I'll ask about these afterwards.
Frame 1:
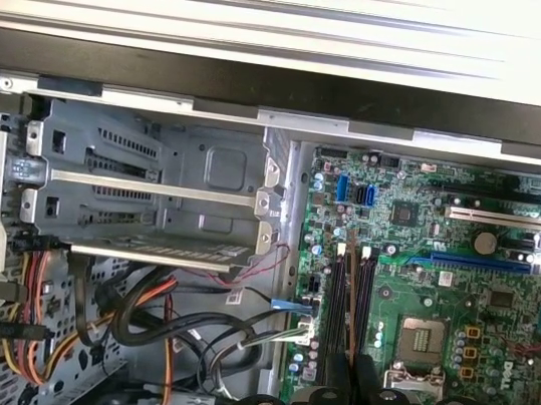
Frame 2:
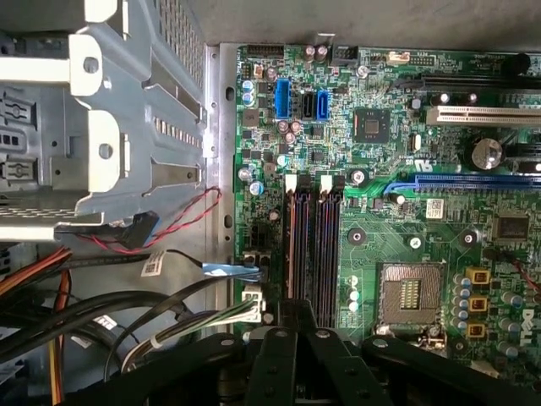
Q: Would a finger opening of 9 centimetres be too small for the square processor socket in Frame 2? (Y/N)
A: N
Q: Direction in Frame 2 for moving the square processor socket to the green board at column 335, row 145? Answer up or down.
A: up
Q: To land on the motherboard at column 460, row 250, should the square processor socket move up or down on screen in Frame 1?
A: up
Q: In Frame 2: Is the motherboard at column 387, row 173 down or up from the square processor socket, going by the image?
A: up
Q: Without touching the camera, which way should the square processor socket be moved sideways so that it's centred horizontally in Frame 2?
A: left
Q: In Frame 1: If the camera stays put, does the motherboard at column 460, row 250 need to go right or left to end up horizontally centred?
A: left
